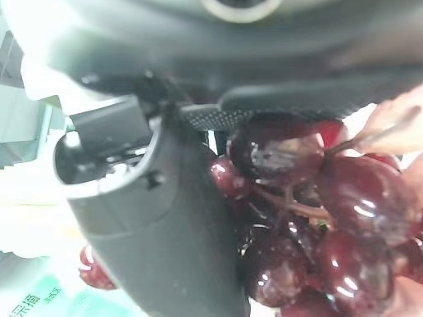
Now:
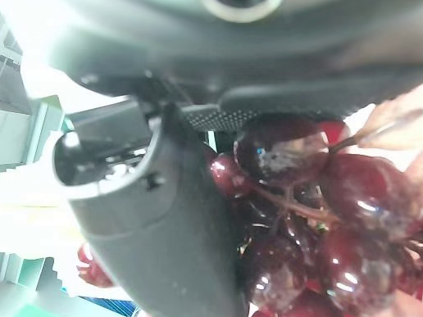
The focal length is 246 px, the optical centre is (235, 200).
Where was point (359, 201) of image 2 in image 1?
moved
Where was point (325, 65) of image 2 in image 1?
on the gripper
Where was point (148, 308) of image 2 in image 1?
on the gripper
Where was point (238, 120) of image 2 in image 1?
on the gripper
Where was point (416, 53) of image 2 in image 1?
on the gripper
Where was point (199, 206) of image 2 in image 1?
on the gripper
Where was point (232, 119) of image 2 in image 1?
on the gripper
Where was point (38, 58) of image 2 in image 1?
on the gripper
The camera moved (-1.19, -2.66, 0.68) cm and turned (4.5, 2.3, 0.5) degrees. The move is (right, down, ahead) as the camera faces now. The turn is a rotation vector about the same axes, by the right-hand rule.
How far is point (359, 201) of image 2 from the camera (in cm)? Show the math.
Match in image 1: it moved, so can't triangulate
Estimated depth ≈ 6.8 cm
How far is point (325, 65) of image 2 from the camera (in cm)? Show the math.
Match in image 1: it moves with the camera, so can't triangulate
Estimated depth ≈ 4.3 cm
